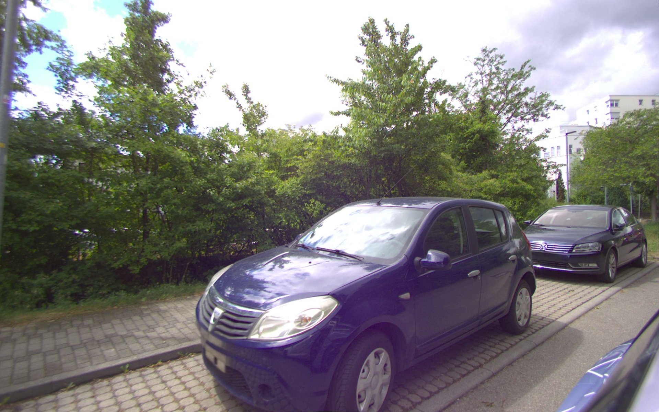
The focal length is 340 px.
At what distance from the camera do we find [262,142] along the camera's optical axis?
1054 centimetres

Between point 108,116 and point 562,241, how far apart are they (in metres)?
8.86

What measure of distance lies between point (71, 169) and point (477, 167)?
16804 mm

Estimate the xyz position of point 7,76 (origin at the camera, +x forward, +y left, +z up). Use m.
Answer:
(3.91, 3.64, 1.39)

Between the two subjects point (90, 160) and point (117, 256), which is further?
point (90, 160)

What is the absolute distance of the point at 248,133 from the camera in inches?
434

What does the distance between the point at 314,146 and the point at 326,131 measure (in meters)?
0.68

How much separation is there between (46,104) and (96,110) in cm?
129

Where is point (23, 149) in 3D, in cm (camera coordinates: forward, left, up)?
(619, 548, 92)

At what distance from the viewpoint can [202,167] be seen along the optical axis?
6874mm

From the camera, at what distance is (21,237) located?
5.48 meters

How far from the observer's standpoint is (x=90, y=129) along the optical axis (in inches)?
242

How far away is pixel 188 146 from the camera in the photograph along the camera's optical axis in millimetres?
7167

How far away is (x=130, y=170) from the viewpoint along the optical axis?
23.4 feet

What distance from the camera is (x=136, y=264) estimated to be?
6.73m

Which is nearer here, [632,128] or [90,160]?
[90,160]

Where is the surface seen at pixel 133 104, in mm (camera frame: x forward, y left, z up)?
(5657, 3191, 1553)

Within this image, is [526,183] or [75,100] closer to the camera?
[75,100]

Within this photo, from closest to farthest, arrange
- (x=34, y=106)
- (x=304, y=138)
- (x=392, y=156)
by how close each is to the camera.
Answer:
(x=34, y=106) → (x=304, y=138) → (x=392, y=156)

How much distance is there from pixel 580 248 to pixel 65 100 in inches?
381

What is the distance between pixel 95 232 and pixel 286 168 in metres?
5.24

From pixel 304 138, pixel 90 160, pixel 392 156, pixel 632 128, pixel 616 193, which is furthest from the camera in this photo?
pixel 616 193

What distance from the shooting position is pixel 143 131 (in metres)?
6.25
